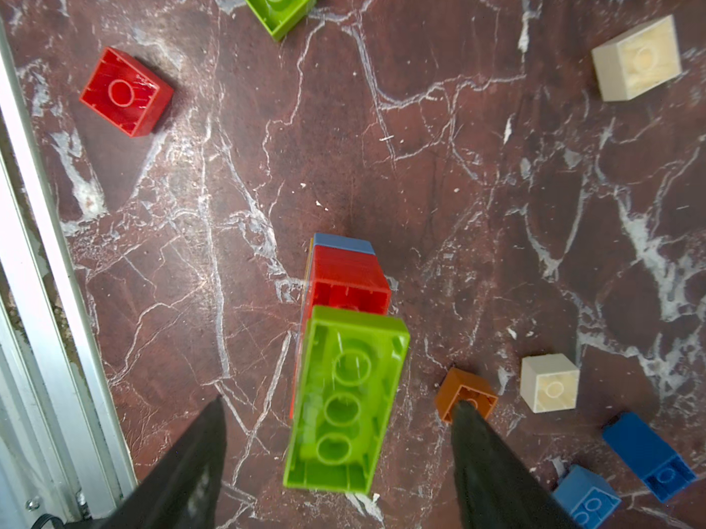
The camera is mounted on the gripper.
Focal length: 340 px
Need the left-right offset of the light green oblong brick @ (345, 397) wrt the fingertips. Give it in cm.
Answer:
It's 0.2 centimetres to the right.
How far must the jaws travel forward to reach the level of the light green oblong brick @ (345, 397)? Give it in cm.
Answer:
About 1.7 centimetres.
